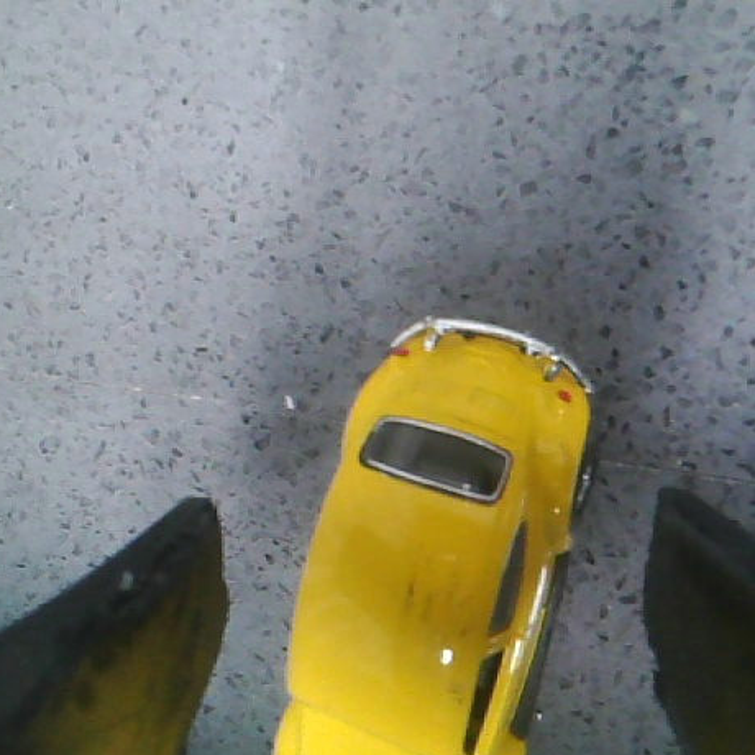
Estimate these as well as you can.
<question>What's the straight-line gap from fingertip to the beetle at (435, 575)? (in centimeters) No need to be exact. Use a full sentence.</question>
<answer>The gap between the jaw tips and the beetle at (435, 575) is about 1cm.</answer>
